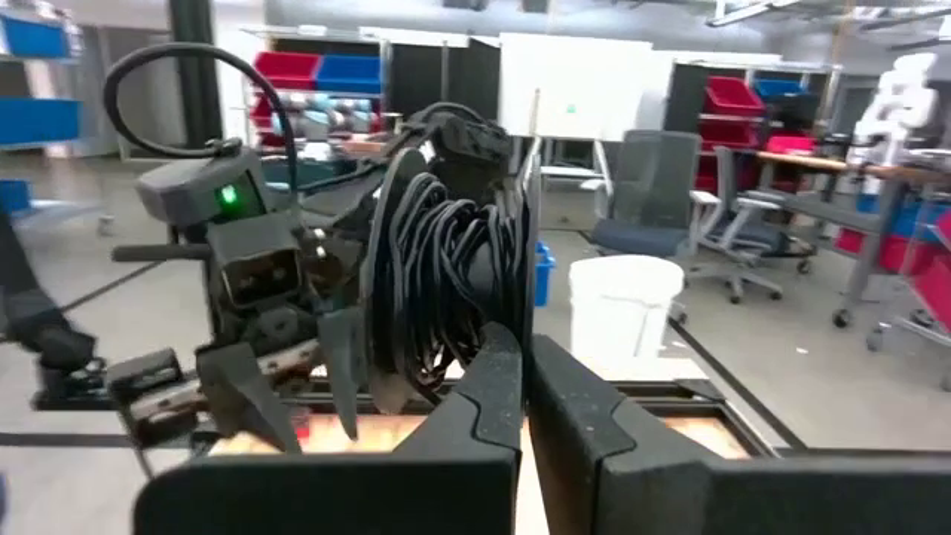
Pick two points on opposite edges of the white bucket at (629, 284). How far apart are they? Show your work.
Real size ≈ 37.5 cm
Edge pixels: (572, 314), (668, 312)
Apparent size = √((668 − 572)² + (314 − 312)²) = 96 px
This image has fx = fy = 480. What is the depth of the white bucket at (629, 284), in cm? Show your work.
Distance = focal length × real size / apparent size = 480 × 37.5 / 96 = 187.5 cm
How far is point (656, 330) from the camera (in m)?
1.91
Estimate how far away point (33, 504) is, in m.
1.46
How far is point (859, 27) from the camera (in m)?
5.00
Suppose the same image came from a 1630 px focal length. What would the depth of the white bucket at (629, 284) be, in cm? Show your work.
Distance = focal length × real size / apparent size = 1630 × 37.5 / 96 = 636.7 cm
